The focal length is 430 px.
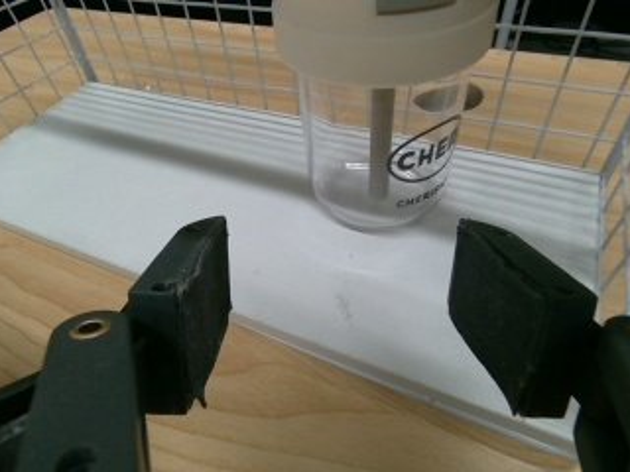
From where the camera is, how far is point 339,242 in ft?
0.703

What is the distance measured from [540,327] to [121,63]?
1.477 ft

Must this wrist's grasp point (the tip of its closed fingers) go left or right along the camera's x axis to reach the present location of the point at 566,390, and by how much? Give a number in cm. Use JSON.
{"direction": "right", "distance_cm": 3.8}

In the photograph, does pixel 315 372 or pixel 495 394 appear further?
pixel 315 372

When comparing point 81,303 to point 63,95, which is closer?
point 81,303

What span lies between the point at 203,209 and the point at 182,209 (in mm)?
13

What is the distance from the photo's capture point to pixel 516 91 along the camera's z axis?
323 millimetres

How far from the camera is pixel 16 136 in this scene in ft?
1.033

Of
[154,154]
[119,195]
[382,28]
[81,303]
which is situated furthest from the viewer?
[154,154]

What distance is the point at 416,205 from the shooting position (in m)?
0.200

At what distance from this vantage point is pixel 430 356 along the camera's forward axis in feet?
0.557

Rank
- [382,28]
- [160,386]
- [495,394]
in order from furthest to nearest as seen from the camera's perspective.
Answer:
1. [495,394]
2. [382,28]
3. [160,386]

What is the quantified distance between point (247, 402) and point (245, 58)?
32.9 cm

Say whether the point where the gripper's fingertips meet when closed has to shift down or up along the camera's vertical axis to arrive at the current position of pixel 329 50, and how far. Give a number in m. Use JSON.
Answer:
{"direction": "up", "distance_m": 0.070}

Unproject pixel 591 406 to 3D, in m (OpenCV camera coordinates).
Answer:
(0.046, 0.028, 0.071)

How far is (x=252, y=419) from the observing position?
0.574ft

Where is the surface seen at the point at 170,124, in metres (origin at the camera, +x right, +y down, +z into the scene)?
(-0.104, -0.080, 0.304)

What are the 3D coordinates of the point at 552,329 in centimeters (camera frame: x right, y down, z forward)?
(4.0, 1.6, 7.2)

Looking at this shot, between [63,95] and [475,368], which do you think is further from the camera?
[63,95]

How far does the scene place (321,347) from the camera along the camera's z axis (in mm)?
178

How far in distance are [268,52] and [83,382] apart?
1.270 ft

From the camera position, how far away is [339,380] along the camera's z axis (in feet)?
0.603

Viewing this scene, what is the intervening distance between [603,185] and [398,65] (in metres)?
0.153

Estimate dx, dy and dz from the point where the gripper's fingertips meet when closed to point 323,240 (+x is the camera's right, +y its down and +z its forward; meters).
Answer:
(-0.002, -0.004, 0.103)

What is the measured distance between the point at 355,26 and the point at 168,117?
0.700 feet

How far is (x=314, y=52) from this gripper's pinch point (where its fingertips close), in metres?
0.080

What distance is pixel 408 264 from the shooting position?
20.1cm
